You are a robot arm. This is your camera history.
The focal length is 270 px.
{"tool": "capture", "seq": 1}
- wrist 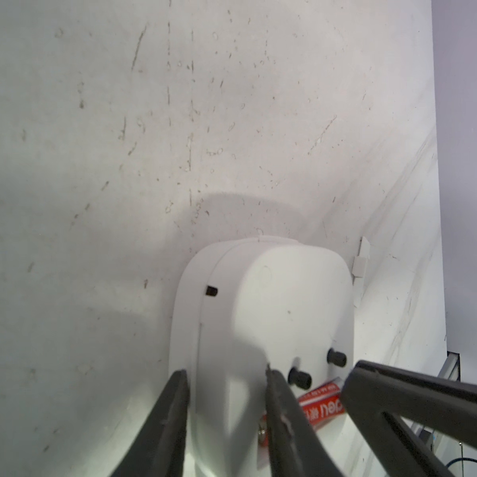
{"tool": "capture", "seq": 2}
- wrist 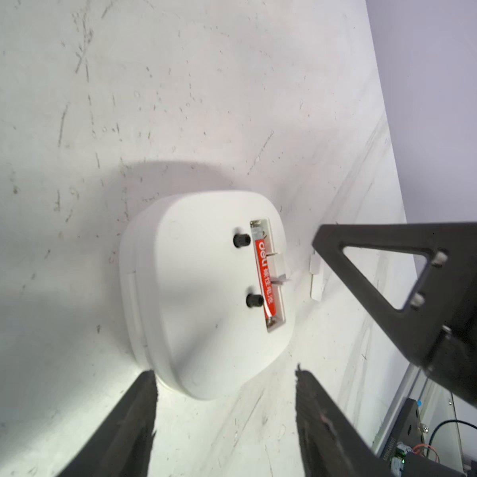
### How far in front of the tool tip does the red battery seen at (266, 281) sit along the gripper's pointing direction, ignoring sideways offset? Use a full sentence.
Depth-wise, along the approach, the red battery seen at (266, 281) lies in front of the fingers by 60 mm.

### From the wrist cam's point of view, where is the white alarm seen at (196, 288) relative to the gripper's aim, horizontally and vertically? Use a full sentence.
The horizontal and vertical correction to target the white alarm seen at (196, 288) is 14 mm left and 16 mm up.

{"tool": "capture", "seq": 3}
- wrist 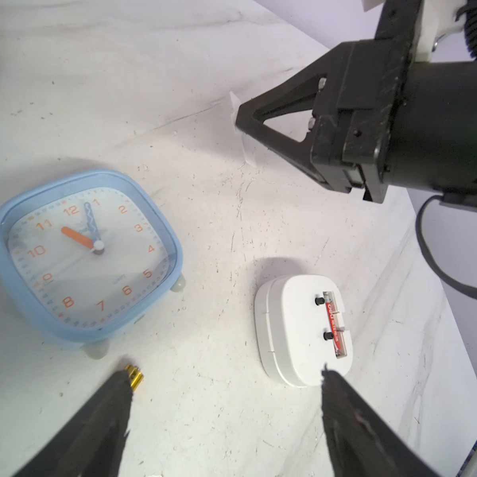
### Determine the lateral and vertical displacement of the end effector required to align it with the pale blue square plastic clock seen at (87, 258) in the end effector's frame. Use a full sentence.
In the plane at right angles to the fingers, the tool must move to align with the pale blue square plastic clock seen at (87, 258) by 84 mm left and 4 mm up.

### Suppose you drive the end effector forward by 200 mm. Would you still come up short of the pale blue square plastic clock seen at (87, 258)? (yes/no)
no

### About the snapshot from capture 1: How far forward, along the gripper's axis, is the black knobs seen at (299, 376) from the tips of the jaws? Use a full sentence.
Along the gripper's pointing direction, the black knobs seen at (299, 376) lie ahead of the fingertips by 8 mm.

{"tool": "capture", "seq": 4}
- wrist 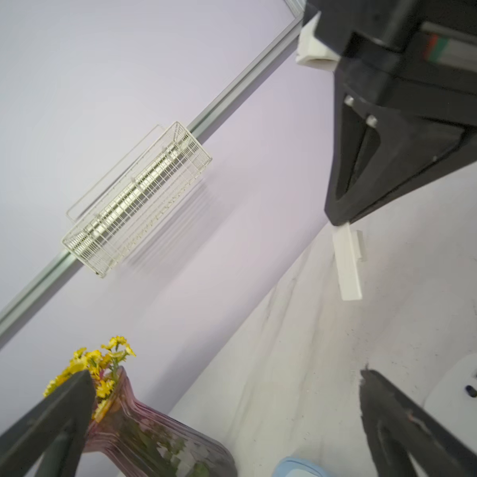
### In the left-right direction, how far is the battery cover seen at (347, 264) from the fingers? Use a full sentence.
The horizontal offset in the image from the tool tip to the battery cover seen at (347, 264) is 70 mm right.

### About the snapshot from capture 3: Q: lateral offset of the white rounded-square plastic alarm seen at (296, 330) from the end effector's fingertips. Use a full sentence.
Compared with the fingertips, the white rounded-square plastic alarm seen at (296, 330) sits off to the side by 58 mm right.

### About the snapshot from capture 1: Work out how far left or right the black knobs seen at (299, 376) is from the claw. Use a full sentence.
The left/right gap between the gripper fingers and the black knobs seen at (299, 376) measures 28 mm right.

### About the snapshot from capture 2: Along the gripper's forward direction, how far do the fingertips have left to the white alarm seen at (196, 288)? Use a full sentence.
Measured along the approach axis, the fingertips are short of the white alarm seen at (196, 288) by 32 mm.

